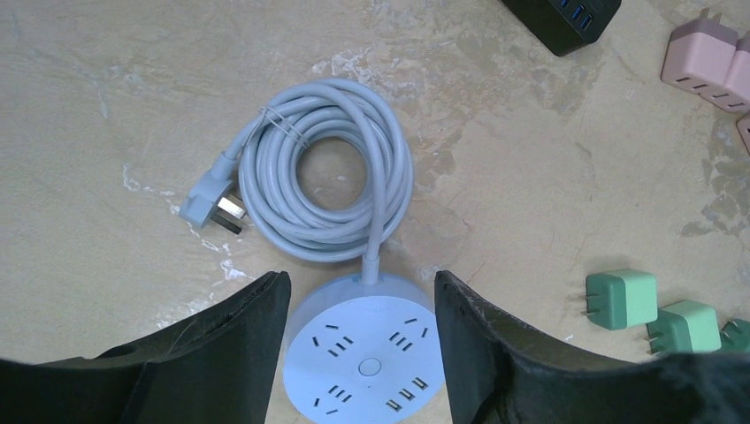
The plug at (566, 22), left or right of the fingertips, and how much? Roughly is fine. Reply in plain English.

The lateral shift required before the jaws line up with the plug at (566, 22) is 14 centimeters to the right.

how far do I still have to push forward to be even with the plug at (566, 22)
Roughly is fine. Reply in plain English.

Moving straight along its axis, the tool tip reaches the level of the plug at (566, 22) after 20 centimeters.

